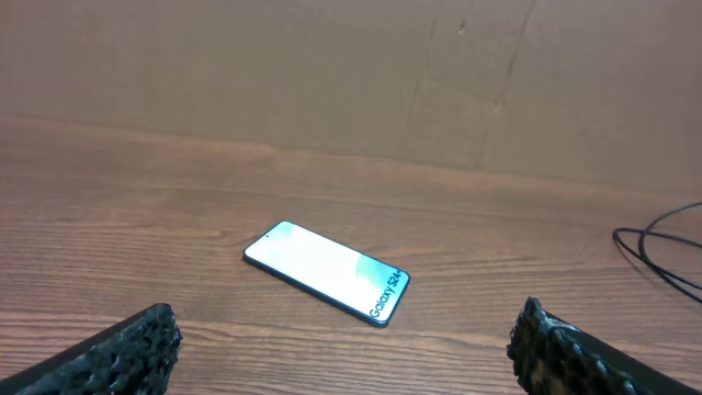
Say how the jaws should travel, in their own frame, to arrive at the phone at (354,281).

right: 0.3 cm; down: 15.0 cm; forward: 20.1 cm

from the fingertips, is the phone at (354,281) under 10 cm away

no

